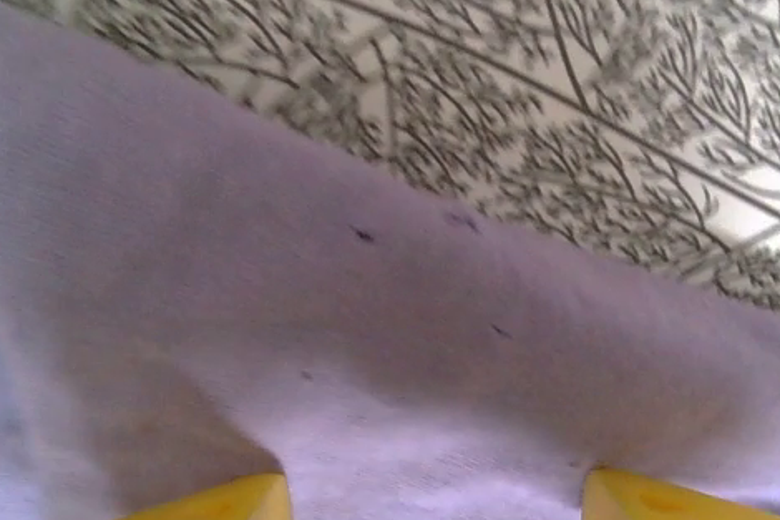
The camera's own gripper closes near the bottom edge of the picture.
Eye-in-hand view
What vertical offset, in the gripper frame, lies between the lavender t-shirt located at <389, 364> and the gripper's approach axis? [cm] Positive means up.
2.1

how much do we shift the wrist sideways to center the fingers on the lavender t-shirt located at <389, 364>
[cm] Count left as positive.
0.7

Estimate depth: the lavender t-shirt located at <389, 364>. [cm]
8.7

